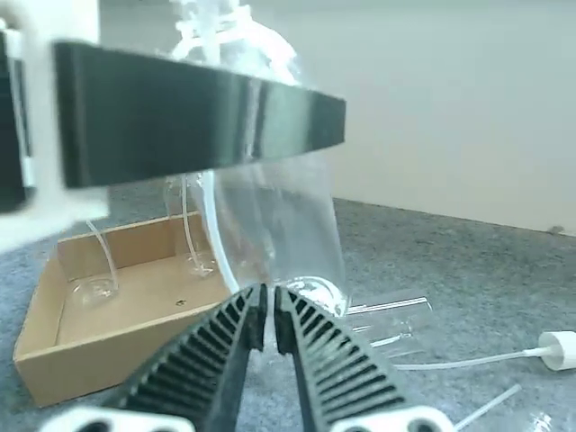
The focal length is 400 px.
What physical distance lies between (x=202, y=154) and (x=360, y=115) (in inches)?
15.50

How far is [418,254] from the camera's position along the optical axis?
378 millimetres

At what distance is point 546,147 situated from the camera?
0.373 m

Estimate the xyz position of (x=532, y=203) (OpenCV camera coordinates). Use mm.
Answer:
(230, -12, 400)

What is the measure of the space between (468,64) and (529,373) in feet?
0.876

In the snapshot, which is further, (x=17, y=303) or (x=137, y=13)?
(x=137, y=13)

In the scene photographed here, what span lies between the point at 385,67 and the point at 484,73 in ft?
0.302

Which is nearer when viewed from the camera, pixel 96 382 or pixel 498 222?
pixel 96 382

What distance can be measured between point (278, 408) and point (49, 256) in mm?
222

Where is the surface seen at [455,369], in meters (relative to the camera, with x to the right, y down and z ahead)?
(0.100, 0.097, 0.259)

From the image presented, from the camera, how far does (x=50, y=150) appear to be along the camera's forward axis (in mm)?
62

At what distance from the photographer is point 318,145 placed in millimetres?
84

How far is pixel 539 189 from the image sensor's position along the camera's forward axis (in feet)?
1.284

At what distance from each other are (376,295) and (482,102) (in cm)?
21.0

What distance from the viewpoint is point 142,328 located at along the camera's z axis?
242 millimetres

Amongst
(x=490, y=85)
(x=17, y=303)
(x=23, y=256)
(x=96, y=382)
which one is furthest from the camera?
(x=23, y=256)

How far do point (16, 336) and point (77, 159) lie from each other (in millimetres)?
316

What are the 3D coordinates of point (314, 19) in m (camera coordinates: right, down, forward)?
(0.017, -0.203, 0.419)

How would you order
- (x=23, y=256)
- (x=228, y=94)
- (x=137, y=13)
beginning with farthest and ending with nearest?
1. (x=137, y=13)
2. (x=23, y=256)
3. (x=228, y=94)

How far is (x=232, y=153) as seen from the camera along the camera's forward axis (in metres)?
0.073

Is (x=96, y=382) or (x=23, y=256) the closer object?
(x=96, y=382)

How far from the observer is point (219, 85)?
6.9 centimetres

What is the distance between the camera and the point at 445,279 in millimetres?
342
